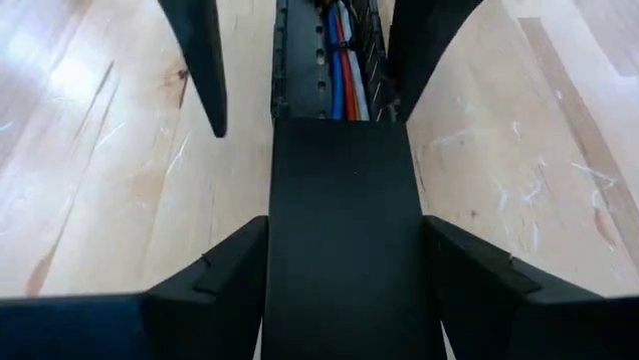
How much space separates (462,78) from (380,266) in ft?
0.49

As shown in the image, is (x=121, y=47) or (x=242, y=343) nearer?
(x=242, y=343)

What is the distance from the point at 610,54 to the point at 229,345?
0.27m

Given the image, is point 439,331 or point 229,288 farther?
point 439,331

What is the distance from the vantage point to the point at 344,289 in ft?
0.29

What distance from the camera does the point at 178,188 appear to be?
0.531 feet

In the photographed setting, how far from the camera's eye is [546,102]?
0.19m

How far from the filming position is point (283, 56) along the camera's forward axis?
142 mm

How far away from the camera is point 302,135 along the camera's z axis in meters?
0.12

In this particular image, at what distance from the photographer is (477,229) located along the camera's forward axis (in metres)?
0.15

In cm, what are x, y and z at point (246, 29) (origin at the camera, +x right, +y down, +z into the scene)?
(-5.0, -10.2, 22.2)

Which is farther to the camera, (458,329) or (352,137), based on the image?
(352,137)

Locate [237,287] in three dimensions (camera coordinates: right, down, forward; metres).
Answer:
(-0.017, 0.022, 0.068)

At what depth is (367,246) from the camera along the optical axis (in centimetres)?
9.6

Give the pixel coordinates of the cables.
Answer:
[345, 61]

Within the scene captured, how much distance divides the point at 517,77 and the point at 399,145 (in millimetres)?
128

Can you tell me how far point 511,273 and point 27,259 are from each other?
0.19 metres

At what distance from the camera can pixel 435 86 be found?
193 mm
